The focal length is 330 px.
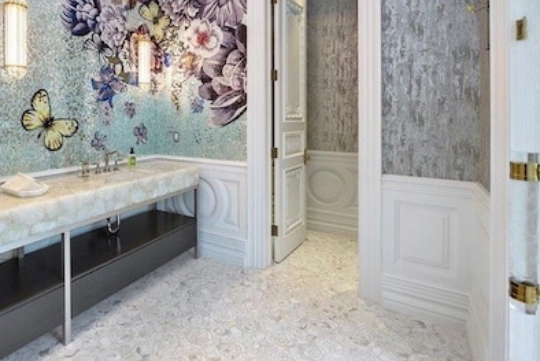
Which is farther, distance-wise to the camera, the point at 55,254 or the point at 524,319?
the point at 55,254

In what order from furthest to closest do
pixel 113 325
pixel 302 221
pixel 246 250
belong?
pixel 302 221, pixel 246 250, pixel 113 325

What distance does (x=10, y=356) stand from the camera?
1.60m

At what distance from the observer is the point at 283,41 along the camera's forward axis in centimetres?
293

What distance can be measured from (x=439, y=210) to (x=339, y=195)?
5.75 feet

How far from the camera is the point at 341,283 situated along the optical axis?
9.27 ft

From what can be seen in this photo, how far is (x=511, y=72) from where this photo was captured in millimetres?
1381

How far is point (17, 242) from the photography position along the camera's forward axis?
56.6 inches

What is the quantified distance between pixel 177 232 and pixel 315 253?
1.46m

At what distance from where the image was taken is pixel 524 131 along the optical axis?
1.38m

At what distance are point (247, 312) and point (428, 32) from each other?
2.15m

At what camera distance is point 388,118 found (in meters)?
2.45

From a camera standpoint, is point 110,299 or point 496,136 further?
point 110,299

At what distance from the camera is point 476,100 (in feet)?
7.33

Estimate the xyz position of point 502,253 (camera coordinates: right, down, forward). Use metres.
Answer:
(0.88, 0.28, 1.54)

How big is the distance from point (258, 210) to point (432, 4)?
189cm

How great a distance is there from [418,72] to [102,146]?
2.39 m

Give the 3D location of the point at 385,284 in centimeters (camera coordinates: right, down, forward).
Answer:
(75, 71, 256)

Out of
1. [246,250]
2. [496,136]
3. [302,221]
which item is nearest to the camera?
[496,136]

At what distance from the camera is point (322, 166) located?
4220 millimetres

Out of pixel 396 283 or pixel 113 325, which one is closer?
pixel 113 325

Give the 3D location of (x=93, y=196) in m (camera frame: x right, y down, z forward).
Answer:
(-1.07, 0.10, 1.82)

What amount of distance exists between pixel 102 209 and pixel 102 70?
1.27m
